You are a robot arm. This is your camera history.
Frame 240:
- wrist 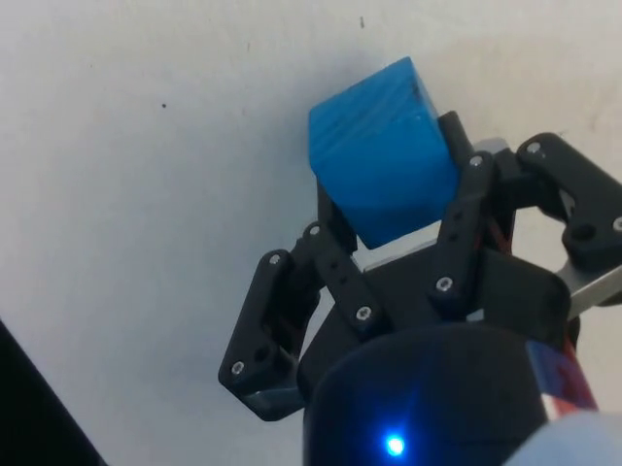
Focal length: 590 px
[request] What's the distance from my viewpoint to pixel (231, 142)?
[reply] 334 millimeters
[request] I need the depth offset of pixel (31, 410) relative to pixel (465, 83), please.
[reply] 191 millimeters
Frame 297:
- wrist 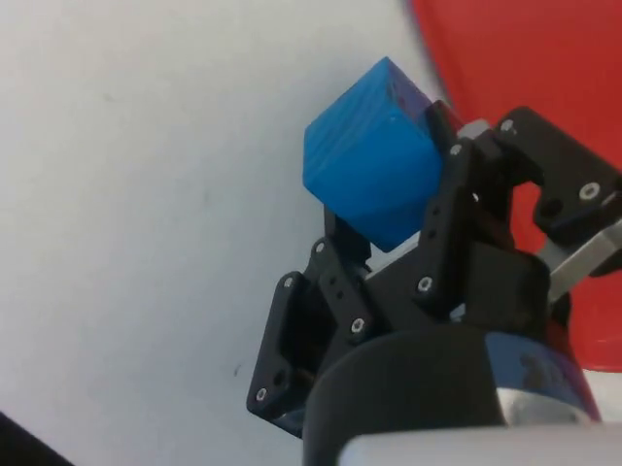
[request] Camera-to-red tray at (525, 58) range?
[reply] 314 millimeters
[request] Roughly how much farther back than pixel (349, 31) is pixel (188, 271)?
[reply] 114 millimeters
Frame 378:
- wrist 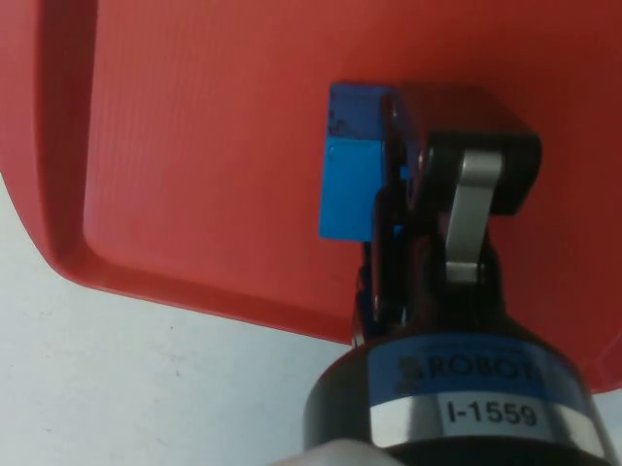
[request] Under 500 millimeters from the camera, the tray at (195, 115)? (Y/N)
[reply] Y
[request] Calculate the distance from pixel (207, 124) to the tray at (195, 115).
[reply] 6 millimeters
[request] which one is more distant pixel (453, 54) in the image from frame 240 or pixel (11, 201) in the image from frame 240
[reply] Pixel (11, 201) in the image from frame 240
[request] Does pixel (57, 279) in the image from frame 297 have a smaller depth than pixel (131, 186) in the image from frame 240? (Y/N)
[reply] N
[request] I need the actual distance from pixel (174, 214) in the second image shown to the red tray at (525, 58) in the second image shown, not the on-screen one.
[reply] 233 millimeters
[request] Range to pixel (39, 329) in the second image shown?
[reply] 472 millimeters
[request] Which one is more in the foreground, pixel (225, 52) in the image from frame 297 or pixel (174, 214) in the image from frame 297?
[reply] Pixel (225, 52) in the image from frame 297
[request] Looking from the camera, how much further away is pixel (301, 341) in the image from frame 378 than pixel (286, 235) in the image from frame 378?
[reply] 59 millimeters
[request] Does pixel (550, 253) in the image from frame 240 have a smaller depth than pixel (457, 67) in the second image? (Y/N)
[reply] N
